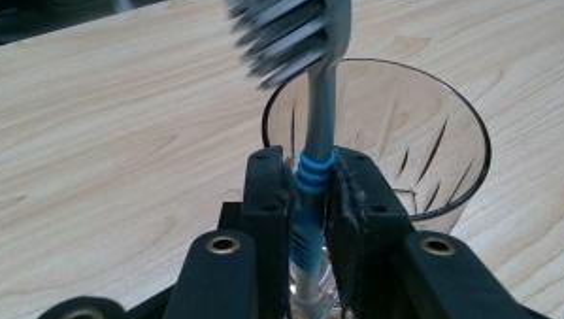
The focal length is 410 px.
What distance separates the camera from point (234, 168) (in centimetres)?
26.0

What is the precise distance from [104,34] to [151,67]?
6.7 cm

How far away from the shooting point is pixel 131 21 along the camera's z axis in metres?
0.368

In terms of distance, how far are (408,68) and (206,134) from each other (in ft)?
0.507

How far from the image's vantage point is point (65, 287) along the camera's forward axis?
20.5 cm

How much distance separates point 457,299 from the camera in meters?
0.059

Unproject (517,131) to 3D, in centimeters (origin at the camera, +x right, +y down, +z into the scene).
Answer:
(16.2, -2.0, 28.8)

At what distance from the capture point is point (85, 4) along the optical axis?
166.5cm

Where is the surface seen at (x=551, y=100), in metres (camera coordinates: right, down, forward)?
(0.199, -0.043, 0.309)

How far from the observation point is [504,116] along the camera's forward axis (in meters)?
0.298

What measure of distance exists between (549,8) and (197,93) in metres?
0.343

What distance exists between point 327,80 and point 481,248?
0.610 feet

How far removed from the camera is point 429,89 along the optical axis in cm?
16.3

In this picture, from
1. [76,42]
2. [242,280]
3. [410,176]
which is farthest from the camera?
[76,42]

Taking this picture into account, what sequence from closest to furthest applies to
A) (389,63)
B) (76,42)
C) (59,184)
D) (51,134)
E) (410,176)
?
(389,63) < (410,176) < (59,184) < (51,134) < (76,42)

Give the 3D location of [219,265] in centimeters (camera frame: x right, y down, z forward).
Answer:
(-1.0, 1.7, 6.6)

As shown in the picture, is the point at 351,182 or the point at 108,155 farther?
the point at 108,155

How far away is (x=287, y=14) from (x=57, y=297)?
198 millimetres

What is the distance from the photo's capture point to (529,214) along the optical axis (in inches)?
9.59

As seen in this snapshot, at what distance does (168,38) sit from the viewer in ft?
1.156

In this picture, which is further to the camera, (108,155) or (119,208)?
(108,155)

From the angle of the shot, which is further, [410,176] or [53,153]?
[53,153]

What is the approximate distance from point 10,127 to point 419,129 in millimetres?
269
